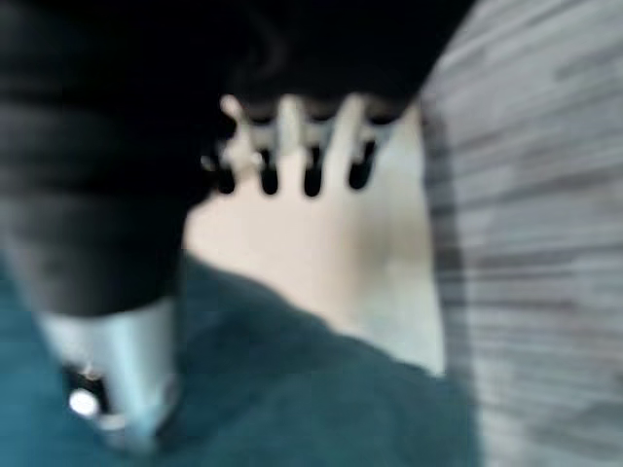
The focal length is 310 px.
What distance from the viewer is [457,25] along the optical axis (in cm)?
6.1

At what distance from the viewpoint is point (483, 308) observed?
50.5 cm

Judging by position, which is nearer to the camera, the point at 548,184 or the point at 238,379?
the point at 238,379

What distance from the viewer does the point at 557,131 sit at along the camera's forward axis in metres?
0.435

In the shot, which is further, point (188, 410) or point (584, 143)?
point (584, 143)

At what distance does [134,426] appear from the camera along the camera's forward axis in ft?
0.278

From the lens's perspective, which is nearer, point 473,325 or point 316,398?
point 316,398

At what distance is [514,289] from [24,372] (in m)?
0.566

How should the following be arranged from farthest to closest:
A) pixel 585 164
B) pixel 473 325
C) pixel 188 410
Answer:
1. pixel 473 325
2. pixel 585 164
3. pixel 188 410

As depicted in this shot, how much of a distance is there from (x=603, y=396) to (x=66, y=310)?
0.602 m

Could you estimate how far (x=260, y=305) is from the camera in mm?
126

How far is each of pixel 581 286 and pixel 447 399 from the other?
1.433 ft

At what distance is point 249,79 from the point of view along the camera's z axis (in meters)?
0.064

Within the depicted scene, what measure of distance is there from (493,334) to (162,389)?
1.802 ft

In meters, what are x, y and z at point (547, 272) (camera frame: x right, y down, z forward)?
(0.364, 0.036, 0.447)

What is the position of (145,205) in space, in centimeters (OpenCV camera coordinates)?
(-3.0, -0.8, 6.1)

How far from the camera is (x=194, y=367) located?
101 mm

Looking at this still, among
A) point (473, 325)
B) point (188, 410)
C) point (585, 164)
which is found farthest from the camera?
point (473, 325)

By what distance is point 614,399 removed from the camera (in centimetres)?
39.6

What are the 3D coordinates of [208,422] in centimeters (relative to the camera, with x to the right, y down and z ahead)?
(-2.6, 5.2, 9.1)

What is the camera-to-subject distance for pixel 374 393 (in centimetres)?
11.3

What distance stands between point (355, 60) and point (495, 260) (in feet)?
1.723

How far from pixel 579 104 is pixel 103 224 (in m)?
0.588
